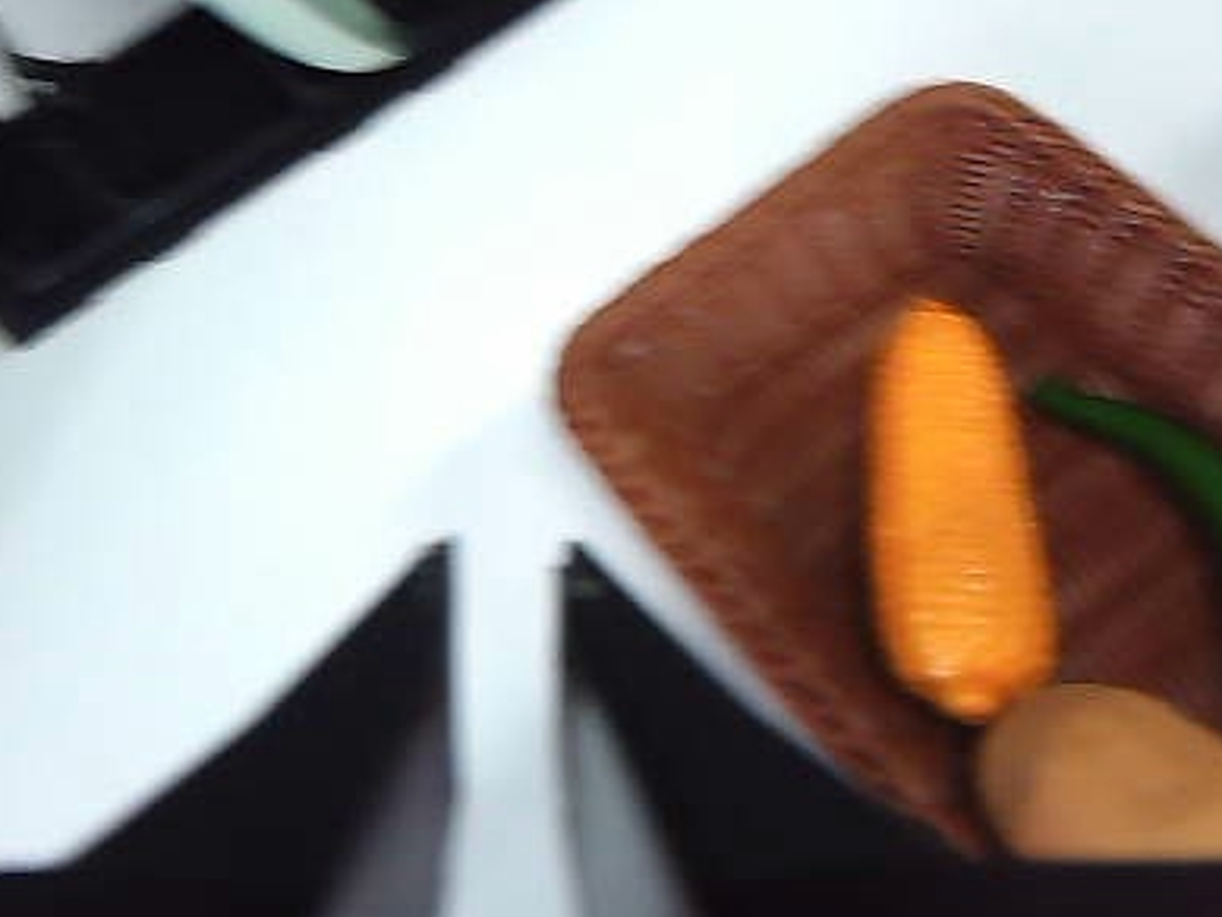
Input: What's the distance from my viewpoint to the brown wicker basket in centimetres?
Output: Roughly 50.6 centimeters
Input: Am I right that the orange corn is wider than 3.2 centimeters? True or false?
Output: True
